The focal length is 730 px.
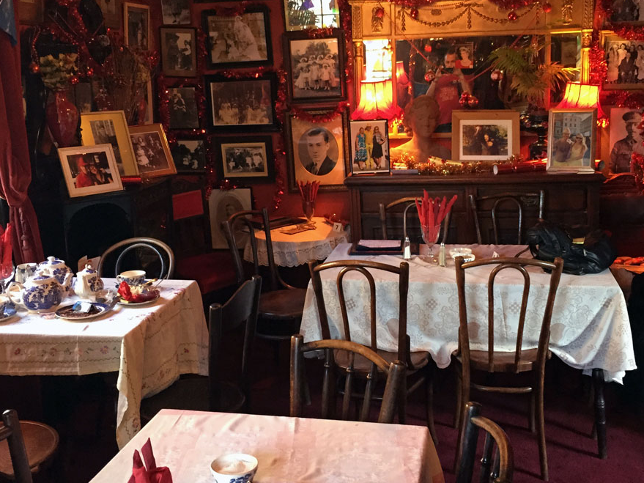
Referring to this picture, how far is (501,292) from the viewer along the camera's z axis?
3.44 m

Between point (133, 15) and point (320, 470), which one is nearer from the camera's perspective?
point (320, 470)

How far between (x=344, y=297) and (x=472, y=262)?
72cm

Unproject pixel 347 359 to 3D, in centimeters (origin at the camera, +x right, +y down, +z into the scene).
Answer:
(12, 57, 356)

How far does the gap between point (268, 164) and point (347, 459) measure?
14.1 ft

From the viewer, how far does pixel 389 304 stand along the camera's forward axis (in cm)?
357

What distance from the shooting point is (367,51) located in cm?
569

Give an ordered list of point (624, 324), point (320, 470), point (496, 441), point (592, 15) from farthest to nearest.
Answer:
point (592, 15) → point (624, 324) → point (320, 470) → point (496, 441)

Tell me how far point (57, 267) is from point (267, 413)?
53.6 inches

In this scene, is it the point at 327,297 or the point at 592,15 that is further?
the point at 592,15

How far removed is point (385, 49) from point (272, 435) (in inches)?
163

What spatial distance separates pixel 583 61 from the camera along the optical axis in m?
5.41

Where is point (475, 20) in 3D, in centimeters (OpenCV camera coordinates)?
(117, -168, 550)

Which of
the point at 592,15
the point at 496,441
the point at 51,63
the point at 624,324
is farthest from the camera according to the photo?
the point at 592,15

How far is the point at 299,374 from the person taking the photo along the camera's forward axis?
228 cm

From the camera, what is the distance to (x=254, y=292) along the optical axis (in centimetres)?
293

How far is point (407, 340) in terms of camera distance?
3.38 meters

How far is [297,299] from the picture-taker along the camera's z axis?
436 centimetres

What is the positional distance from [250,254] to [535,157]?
227cm

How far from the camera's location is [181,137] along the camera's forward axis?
6056 millimetres

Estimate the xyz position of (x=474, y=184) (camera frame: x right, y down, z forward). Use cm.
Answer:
(108, -41, 516)

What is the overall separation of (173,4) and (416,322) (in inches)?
143

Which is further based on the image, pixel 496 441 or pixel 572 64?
pixel 572 64
